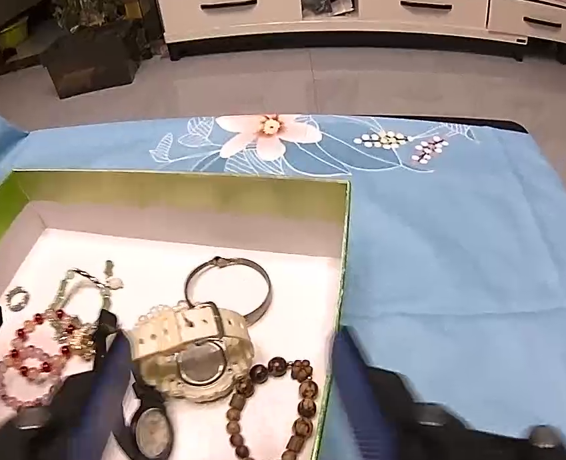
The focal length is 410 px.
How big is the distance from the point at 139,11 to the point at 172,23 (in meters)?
0.226

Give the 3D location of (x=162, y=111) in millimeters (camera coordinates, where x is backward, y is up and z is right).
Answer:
(-1413, 436, -435)

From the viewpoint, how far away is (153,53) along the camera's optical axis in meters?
1.781

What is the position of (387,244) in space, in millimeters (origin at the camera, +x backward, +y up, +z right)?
(-313, -11, 82)

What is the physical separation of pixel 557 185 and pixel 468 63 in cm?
153.9

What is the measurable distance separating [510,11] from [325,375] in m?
1.920

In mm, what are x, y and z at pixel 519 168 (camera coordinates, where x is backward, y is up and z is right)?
(-373, 63, 248)

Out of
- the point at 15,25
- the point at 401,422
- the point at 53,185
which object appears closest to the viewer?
the point at 401,422

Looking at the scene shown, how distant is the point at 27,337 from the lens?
25.7 centimetres

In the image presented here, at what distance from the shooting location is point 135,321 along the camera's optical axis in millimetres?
270

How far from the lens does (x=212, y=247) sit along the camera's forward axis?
313mm

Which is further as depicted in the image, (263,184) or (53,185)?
(53,185)

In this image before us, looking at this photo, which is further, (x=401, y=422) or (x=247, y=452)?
(x=247, y=452)

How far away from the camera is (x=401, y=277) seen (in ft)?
0.949

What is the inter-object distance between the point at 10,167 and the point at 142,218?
10.70 inches

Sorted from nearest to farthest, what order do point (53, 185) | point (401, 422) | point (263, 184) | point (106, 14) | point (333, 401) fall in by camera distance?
point (401, 422) < point (333, 401) < point (263, 184) < point (53, 185) < point (106, 14)

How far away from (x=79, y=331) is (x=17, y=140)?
343 millimetres

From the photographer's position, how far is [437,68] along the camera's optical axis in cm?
157.0

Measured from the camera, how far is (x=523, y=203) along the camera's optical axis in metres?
0.336

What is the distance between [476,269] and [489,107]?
1.326 m

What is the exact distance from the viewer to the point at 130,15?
164.4 centimetres

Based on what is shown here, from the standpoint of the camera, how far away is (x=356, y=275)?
29.3 cm
